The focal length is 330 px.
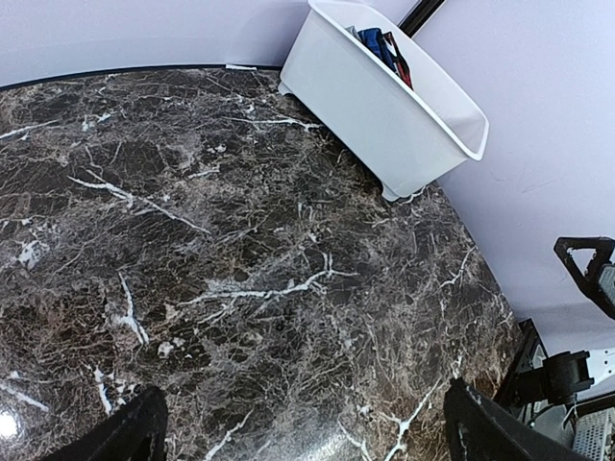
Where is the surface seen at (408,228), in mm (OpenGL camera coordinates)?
(182, 6, -527)

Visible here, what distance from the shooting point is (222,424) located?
10.11 inches

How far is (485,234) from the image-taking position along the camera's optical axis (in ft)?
2.223

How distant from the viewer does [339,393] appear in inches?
12.90

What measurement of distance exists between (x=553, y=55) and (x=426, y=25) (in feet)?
1.013

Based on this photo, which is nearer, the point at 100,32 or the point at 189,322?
the point at 189,322

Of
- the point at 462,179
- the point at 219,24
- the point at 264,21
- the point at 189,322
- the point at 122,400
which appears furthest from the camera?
the point at 462,179

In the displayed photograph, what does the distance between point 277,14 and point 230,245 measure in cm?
40.5

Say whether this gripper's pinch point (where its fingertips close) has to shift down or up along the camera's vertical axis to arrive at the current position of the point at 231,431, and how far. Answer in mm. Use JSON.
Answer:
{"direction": "down", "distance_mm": 127}

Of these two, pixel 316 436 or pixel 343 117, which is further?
pixel 343 117

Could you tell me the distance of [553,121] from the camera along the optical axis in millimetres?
498

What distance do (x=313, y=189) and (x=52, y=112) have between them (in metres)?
0.365

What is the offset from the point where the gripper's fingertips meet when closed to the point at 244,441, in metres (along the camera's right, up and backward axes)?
(-0.053, -0.138, -0.165)

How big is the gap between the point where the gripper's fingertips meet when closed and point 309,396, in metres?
0.247

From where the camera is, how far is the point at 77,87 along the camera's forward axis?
0.338 meters

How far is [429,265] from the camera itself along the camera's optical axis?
19.98 inches

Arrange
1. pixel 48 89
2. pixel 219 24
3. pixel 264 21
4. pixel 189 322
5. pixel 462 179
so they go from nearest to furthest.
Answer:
1. pixel 189 322
2. pixel 48 89
3. pixel 219 24
4. pixel 264 21
5. pixel 462 179

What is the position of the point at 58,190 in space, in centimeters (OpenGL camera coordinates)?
(-24.9, 4.2, -27.6)

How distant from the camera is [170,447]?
8.86 inches

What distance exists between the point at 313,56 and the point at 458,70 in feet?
1.283

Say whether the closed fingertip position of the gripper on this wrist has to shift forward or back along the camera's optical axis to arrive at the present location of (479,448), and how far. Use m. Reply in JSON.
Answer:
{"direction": "back", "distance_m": 0.021}

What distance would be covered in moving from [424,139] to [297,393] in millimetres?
356

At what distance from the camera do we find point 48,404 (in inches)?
7.46

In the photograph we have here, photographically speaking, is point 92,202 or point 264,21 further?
point 264,21

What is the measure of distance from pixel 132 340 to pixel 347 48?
437mm

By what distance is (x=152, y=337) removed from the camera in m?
0.265

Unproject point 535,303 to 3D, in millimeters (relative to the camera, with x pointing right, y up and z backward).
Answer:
(547, -167, -615)
